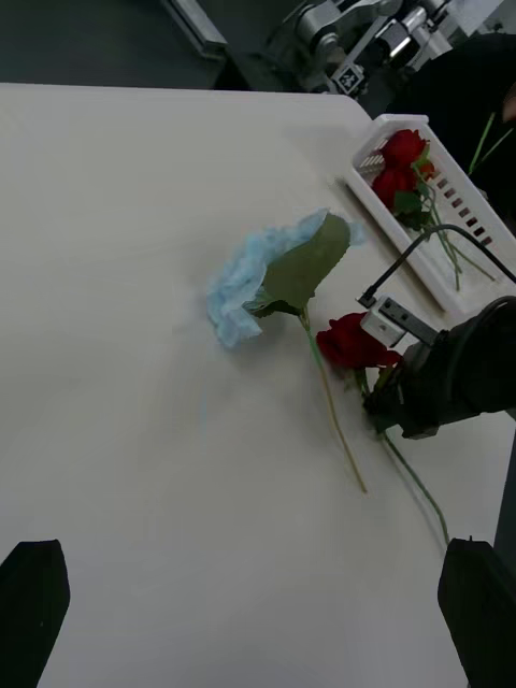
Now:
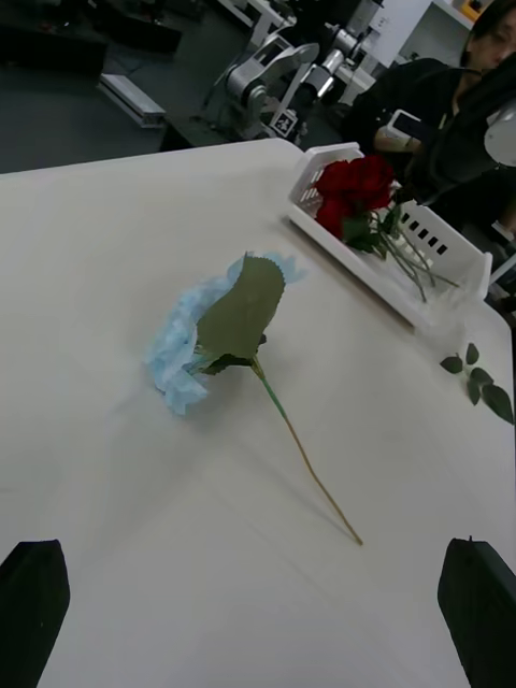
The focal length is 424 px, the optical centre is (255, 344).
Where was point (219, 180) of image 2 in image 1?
[285, 130]
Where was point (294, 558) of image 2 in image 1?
[307, 490]
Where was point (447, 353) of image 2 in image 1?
hidden
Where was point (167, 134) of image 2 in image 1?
[225, 69]
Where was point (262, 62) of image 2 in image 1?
[339, 7]
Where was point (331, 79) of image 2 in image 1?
[408, 39]
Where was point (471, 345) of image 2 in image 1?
hidden
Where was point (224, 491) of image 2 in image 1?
[256, 422]
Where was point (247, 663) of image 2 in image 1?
[259, 563]
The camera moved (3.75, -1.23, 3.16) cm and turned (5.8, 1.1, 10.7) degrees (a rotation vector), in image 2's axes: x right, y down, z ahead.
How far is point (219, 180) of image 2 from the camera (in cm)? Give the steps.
In image 1: (285, 130)
Lens distortion: small
Corrected for the turn = (285, 130) rotated by (-5.8, -1.1, -10.7) degrees = (241, 180)
Disparity in x = 241 - 219 = 22 px
Pixels from centre = 241 - 255 = -14 px
Depth = (focal length * move right - pixels from centre * move ahead) / disparity = (424 * 3.75 - (-14) * 3.16) / 22 = (1590 - (-44.24)) / 22 = 1634.24 / 22 = 74.3 cm
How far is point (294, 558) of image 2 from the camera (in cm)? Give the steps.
In image 1: (307, 490)
Lens distortion: small
Corrected for the turn = (307, 490) rotated by (-5.8, -1.1, -10.7) degrees = (332, 527)
Disparity in x = 332 - 294 = 38 px
Pixels from centre = 332 - 255 = 77 px
Depth = (focal length * move right - pixels from centre * move ahead) / disparity = (424 * 3.75 - 77 * 3.16) / 38 = (1590 - 243.32) / 38 = 1346.68 / 38 = 35.4 cm
